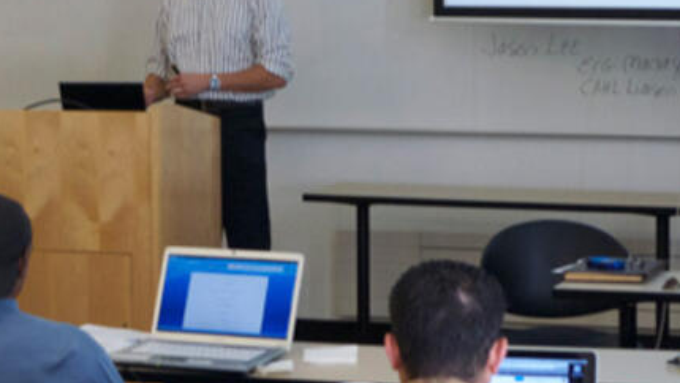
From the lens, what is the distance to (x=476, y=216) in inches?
260

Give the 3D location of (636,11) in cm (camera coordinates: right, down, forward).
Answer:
(122, -74, 591)

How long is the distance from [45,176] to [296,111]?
1.83 meters

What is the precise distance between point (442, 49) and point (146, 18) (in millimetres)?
1411

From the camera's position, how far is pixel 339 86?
661 cm

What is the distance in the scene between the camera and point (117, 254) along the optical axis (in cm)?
499

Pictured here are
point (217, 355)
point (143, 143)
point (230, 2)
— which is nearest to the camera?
point (217, 355)

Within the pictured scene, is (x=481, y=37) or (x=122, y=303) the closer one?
(x=122, y=303)

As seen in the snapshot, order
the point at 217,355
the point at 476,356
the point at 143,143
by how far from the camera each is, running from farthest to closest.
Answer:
the point at 143,143, the point at 217,355, the point at 476,356

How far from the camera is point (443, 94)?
6495 millimetres

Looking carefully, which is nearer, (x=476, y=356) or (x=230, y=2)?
(x=476, y=356)

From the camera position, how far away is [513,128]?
6.43 meters

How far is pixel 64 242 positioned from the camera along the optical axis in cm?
504

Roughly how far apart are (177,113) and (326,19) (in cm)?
160

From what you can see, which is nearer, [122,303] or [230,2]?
[122,303]

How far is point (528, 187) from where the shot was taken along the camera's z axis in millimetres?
6419

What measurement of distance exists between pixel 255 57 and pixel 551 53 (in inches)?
52.3

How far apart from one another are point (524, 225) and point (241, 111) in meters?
1.45

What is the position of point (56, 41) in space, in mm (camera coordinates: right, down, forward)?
(-1349, -712, 6927)

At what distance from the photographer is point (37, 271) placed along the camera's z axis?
5.08 metres

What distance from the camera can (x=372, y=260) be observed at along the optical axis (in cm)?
674

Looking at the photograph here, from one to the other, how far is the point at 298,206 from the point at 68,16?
1.42m

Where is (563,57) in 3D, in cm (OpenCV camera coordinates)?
(99, -59, 634)
